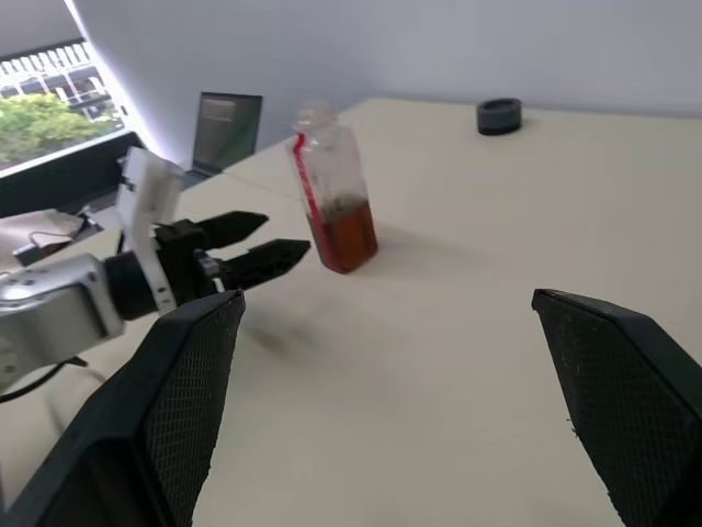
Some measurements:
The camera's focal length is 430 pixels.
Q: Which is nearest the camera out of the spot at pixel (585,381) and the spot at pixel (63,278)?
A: the spot at pixel (585,381)
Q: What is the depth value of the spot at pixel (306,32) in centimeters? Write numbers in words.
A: eighty-four centimetres
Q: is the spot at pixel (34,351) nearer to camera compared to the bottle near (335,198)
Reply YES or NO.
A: YES
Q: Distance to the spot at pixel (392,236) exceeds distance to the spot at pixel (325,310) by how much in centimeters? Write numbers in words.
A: seven centimetres
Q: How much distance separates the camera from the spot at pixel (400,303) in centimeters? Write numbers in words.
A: thirty-seven centimetres
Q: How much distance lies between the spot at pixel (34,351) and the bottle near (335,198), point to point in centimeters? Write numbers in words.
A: twenty-four centimetres
